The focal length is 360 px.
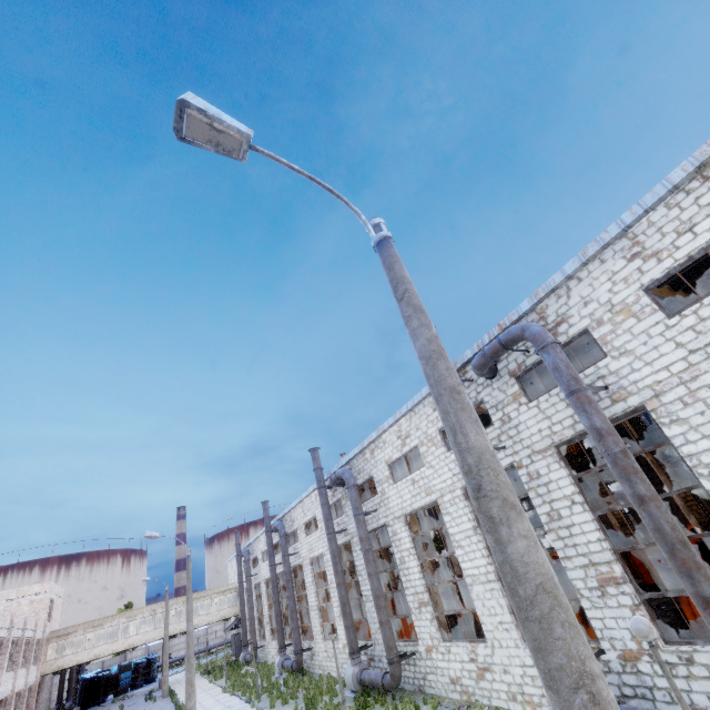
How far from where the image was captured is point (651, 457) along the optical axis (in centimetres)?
2370

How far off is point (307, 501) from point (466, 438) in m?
27.3

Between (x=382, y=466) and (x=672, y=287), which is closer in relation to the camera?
(x=672, y=287)

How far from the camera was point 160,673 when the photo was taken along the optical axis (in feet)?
171

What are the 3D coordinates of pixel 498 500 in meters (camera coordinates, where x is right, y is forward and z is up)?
(1.14, 2.82, -1.16)

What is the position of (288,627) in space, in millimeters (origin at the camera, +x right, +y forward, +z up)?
(-5962, 32062, -24598)

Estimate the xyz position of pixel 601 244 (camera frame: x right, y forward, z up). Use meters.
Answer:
(6.95, 9.99, 3.11)

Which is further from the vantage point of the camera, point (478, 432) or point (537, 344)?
point (537, 344)

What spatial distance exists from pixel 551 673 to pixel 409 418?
49.8 feet

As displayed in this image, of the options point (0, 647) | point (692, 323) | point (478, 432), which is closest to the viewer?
point (478, 432)

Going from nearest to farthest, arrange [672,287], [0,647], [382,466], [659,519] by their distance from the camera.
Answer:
1. [659,519]
2. [672,287]
3. [382,466]
4. [0,647]

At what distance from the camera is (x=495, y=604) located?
504 inches

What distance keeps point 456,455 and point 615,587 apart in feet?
34.1

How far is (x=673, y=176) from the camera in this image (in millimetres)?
8688

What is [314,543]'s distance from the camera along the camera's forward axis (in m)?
26.4

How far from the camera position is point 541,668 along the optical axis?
238 centimetres

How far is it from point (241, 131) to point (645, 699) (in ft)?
49.3

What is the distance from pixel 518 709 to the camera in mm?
11844

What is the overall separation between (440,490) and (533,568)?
45.1 feet

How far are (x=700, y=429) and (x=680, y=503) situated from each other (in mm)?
19930

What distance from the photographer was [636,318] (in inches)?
372

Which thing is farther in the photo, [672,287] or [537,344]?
[672,287]

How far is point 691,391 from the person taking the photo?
8.41 metres
